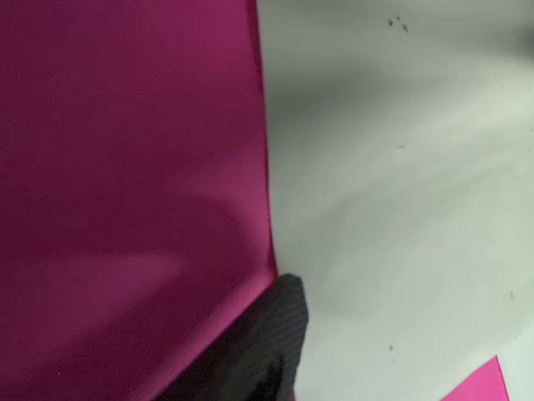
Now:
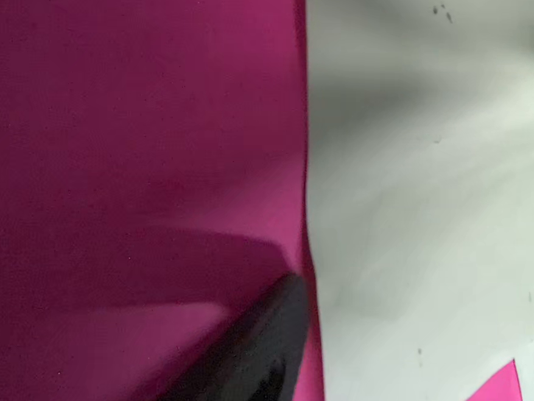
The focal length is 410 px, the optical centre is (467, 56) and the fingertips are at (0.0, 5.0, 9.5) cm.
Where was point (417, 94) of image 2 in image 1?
[377, 104]
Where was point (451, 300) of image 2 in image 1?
[424, 299]
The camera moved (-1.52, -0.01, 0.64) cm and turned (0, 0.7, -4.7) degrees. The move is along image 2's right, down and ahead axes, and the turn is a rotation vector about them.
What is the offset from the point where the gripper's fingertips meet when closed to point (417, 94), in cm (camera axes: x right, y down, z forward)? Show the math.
Same point in image 1: (377, 104)
Lens distortion: small
Corrected for the turn = (377, 104) rotated by (0, -0.7, 4.7) degrees = (368, 96)
Disparity in x = 368 - 417 = -49 px
Pixels from centre = 368 - 467 = -99 px
Depth = (focal length × move right - pixels from centre × move ahead) / disparity = (410 × (-1.52) - (-99) × 0.64) / (-49) = (-623.2 - (-63.36)) / (-49) = -559.84 / (-49) = 11.4 cm
Right of the camera = (x - centre x) × depth / focal length = (417 - 467) × 11.4 / 410 = -1.4 cm
Down from the camera = (y - centre y) × depth / focal length = (94 - 56) × 11.4 / 410 = 1.1 cm
From the fingertips = (right, down, depth) - fingertips = (-1.4, 1.1, 11.4) - (0.0, 5.0, 9.5) = (-1.4, -3.9, 1.9) cm
Between the fingers? no
